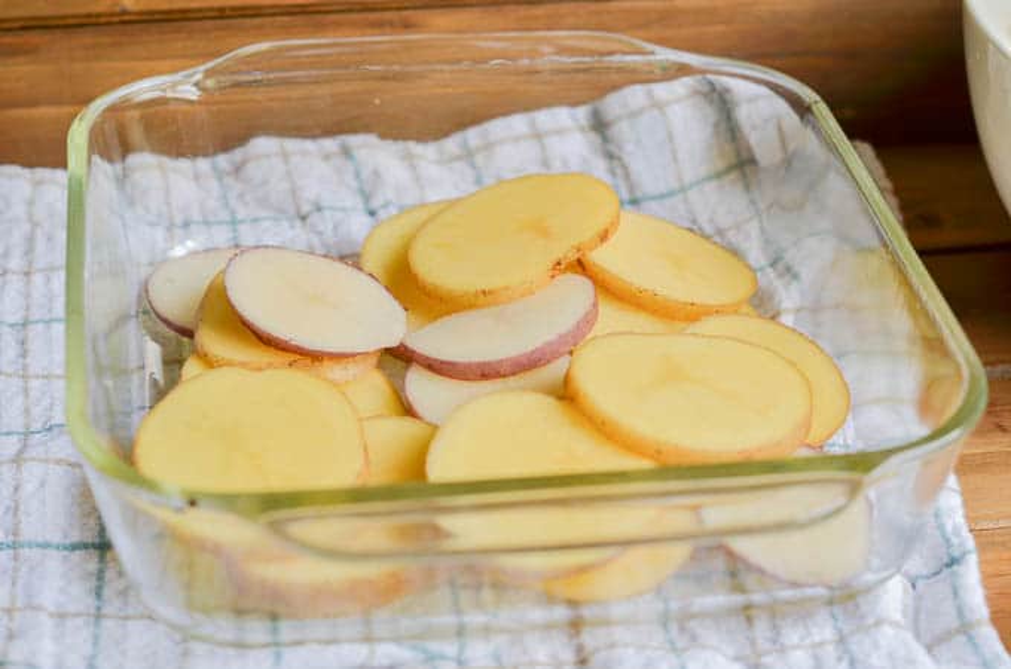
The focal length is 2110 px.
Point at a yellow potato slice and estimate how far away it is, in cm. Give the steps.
Pixel: (692, 397)
Opposite edges: (567, 379), (808, 415)
Apparent size = sqrt((808 - 567)^2 + (415 - 379)^2) = 244 px
Physical size ≈ 5.9 cm
Distance from the camera = focal length * physical size / apparent size = 2110 * 5.9 / 244 = 51.0 cm
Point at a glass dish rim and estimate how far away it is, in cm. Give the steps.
Pixel: (527, 483)
Opposite edges: (66, 305), (950, 312)
Apparent size = sqrt((950 - 66)^2 + (312 - 305)^2) = 884 px
Physical size ≈ 20.4 cm
Distance from the camera = focal length * physical size / apparent size = 2110 * 20.4 / 884 = 48.7 cm
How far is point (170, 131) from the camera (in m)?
0.611
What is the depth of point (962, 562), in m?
0.534
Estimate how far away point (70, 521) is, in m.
0.539
